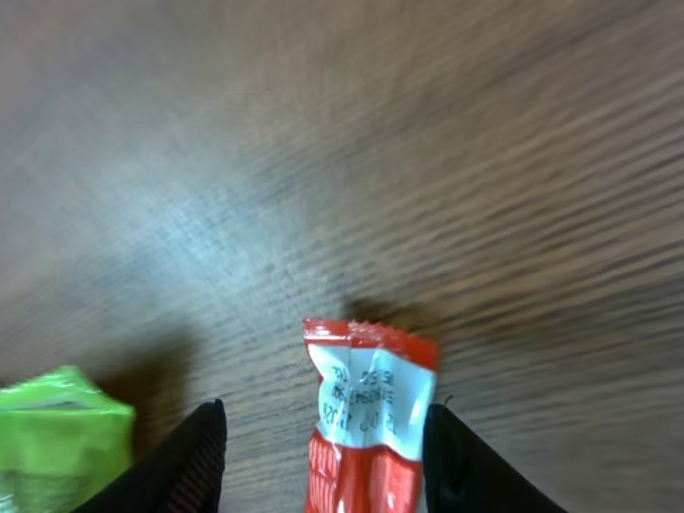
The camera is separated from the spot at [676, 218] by 9.8 cm.
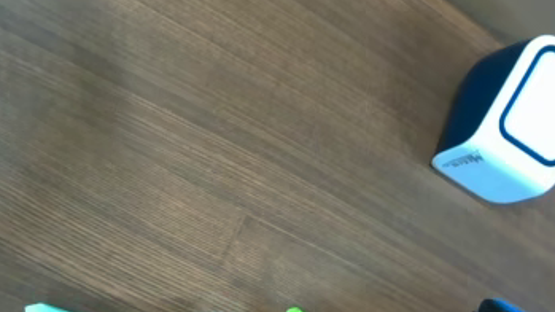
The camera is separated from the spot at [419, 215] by 46.2 cm.
